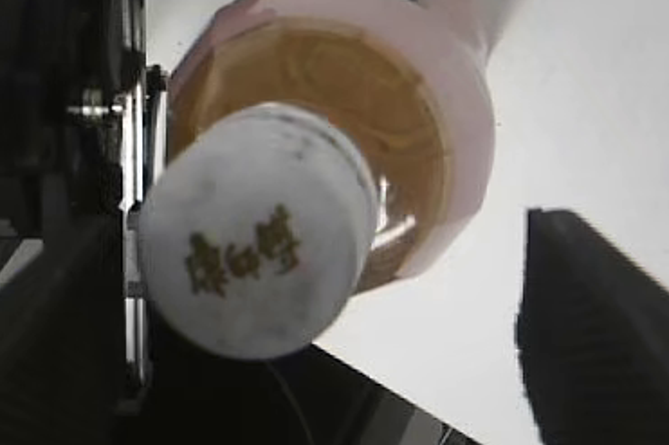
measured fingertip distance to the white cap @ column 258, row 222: 1.8 centimetres
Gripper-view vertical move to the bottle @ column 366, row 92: Up
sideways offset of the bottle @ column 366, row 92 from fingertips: Right 0.8 centimetres
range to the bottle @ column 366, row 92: 14.6 centimetres
